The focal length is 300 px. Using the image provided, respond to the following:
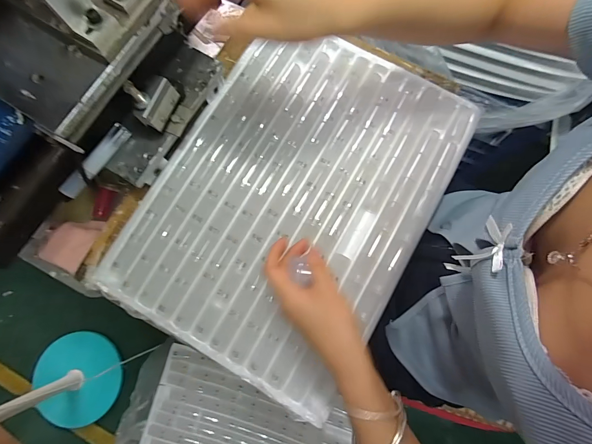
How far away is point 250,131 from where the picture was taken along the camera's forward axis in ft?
1.329

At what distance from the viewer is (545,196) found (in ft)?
0.661

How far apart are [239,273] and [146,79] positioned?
266mm

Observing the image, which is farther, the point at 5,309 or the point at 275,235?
the point at 5,309

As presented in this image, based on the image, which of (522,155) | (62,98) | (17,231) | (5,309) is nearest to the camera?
(62,98)

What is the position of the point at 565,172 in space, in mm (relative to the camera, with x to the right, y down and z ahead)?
(179, -33, 197)

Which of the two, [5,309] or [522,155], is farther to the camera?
[5,309]

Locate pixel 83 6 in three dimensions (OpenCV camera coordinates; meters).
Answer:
(-0.187, -0.189, 0.260)

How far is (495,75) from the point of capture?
618mm

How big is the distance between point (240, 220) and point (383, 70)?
294 mm

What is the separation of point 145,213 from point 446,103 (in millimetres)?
436

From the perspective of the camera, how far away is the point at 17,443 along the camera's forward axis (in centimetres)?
91.9

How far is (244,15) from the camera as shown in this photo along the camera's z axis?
231 millimetres

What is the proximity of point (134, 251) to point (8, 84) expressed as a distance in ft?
0.665

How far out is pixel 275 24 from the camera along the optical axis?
0.773 ft

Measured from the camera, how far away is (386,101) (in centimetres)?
40.7

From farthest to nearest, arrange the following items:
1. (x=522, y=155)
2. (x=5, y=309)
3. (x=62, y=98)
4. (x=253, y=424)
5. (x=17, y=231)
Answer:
1. (x=5, y=309)
2. (x=522, y=155)
3. (x=253, y=424)
4. (x=17, y=231)
5. (x=62, y=98)

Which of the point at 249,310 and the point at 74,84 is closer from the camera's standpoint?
the point at 74,84

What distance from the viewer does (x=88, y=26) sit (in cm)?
25.9

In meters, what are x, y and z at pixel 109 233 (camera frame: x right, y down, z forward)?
(-0.251, 0.016, 0.398)

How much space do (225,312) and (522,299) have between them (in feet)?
0.953

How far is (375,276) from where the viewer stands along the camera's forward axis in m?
0.371
